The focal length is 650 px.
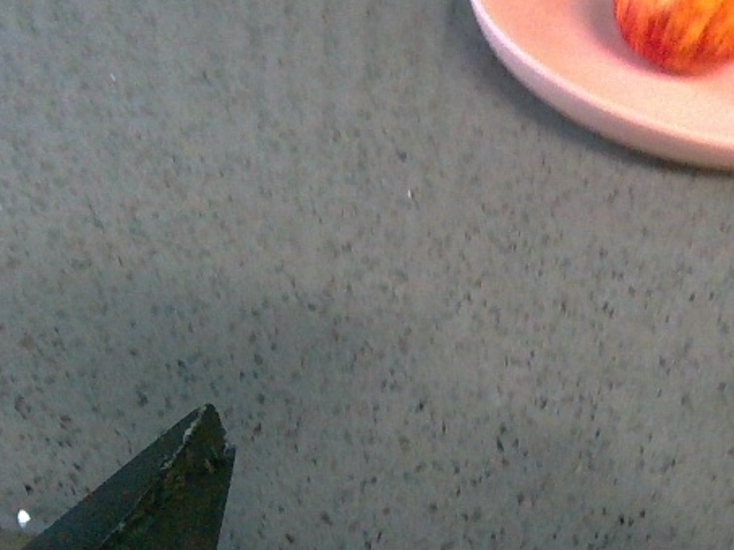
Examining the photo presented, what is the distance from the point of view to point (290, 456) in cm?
16.7

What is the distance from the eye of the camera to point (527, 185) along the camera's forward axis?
22.9 centimetres

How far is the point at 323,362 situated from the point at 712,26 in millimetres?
195

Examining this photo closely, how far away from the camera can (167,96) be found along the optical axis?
0.25 meters

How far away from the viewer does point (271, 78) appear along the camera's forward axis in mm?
263

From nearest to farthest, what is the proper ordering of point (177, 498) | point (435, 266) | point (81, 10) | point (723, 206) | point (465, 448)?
point (177, 498) → point (465, 448) → point (435, 266) → point (723, 206) → point (81, 10)

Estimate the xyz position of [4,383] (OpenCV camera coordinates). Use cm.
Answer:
(-9.6, 2.9, 18.0)

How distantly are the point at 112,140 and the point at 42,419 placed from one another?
106 millimetres

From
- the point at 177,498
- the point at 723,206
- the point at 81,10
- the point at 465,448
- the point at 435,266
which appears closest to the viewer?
the point at 177,498

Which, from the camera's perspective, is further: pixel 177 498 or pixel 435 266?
pixel 435 266

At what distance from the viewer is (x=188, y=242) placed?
8.22 inches

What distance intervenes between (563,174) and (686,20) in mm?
79

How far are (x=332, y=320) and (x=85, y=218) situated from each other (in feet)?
0.29

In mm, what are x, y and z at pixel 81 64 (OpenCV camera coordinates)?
(-112, -83, 264)

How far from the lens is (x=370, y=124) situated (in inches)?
9.74

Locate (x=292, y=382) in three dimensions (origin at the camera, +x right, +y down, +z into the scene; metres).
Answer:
(-0.020, 0.029, 0.179)

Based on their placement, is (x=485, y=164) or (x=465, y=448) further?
(x=485, y=164)

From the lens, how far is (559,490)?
0.16m

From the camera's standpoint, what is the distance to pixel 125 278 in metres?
0.20

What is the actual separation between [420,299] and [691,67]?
16.3 cm

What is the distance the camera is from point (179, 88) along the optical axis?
0.26 m

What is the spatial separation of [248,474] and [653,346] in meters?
0.12

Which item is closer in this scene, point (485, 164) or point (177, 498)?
point (177, 498)
